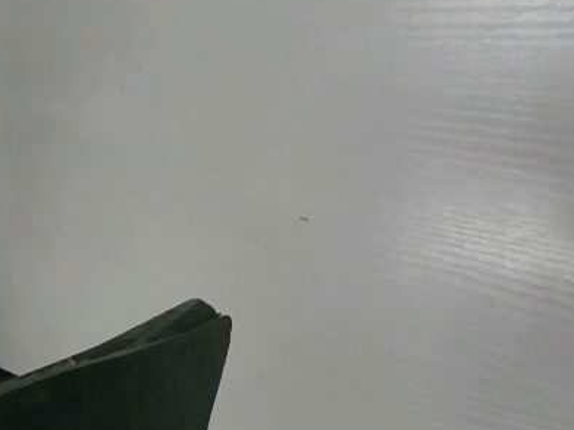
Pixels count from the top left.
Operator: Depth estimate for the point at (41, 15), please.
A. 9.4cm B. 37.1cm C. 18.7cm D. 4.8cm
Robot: B. 37.1cm
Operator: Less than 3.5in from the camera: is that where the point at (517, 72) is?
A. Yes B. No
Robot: B. No
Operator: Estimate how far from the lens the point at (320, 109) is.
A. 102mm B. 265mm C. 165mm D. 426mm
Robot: B. 265mm
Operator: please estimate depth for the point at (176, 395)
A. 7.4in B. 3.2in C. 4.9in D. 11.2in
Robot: C. 4.9in
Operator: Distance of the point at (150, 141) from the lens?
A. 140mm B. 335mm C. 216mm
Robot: B. 335mm
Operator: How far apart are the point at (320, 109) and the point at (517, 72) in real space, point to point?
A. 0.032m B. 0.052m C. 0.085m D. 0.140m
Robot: C. 0.085m
